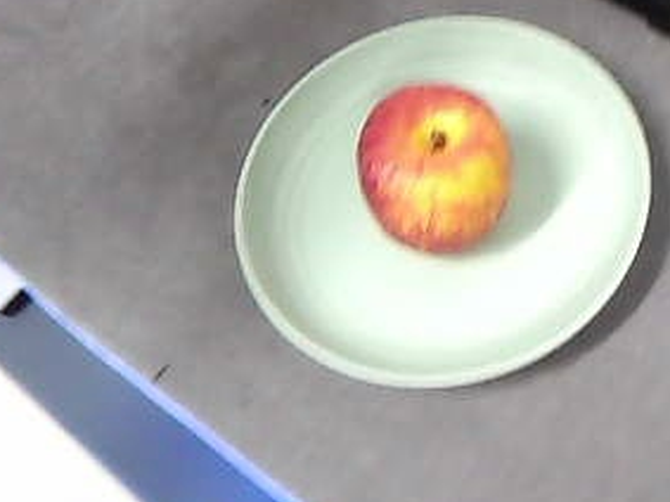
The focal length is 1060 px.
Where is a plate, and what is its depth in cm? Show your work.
Location: (533, 228)
Opposite edges: (235, 202), (649, 202)
Size in pixels = 649 - 235 = 414 px
True size ≈ 19.8 cm
Distance = focal length * true size / size in pixels = 1060 * 19.8 / 414 = 50.7 cm
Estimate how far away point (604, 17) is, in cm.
55.8
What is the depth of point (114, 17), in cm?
60.3
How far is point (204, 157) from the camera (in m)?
0.559
